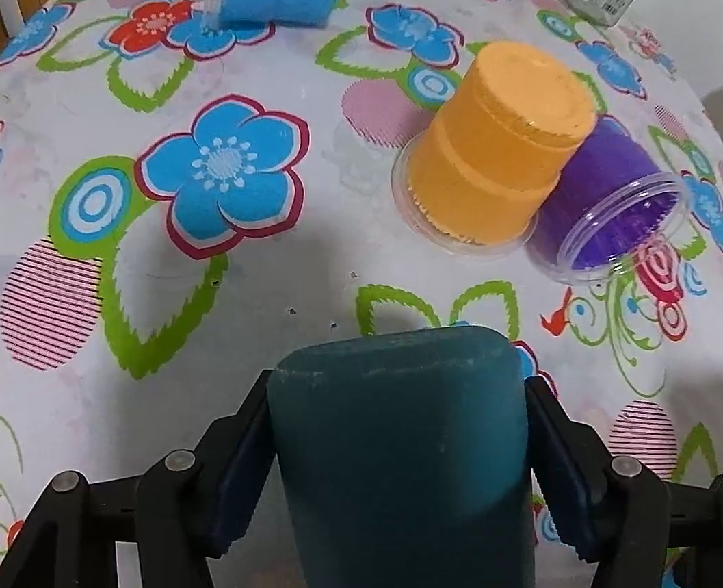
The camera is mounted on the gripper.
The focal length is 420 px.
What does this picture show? A gripper's view of a flower-patterned tabletop with a dark teal object between its jaws and small colourful cups further back.
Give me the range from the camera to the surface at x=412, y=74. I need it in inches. ~9.4 inches
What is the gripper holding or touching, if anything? A dark teal object
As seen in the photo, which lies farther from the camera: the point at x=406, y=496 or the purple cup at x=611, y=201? the purple cup
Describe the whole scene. A table is covered with a white cloth printed with blue and red flowers, green leaves and striped circles. An orange cup stands upside down beside a purple one lying on its side, and a blue item sits at the far edge. In the foreground, a dark teal object is between the two black arms of a gripper.
